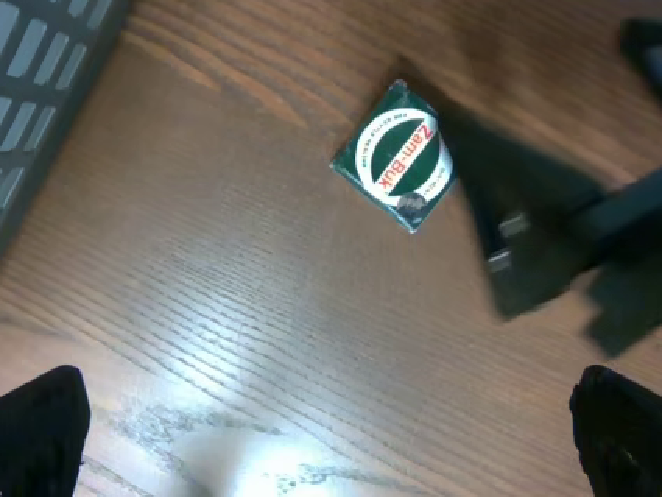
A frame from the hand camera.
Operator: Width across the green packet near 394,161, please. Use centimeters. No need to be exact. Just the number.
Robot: 6
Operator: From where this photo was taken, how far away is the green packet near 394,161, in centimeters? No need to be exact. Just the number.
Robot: 29
